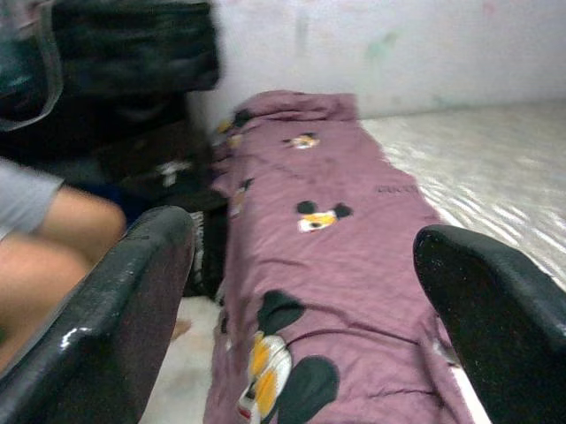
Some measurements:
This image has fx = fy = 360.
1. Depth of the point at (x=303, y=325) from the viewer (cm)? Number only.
54.7
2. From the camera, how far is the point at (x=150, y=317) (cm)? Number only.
7.1
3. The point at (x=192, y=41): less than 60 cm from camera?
no
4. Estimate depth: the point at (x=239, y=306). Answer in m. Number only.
0.731
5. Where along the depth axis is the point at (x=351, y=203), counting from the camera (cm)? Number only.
85.4
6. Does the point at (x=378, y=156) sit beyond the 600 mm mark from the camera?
yes
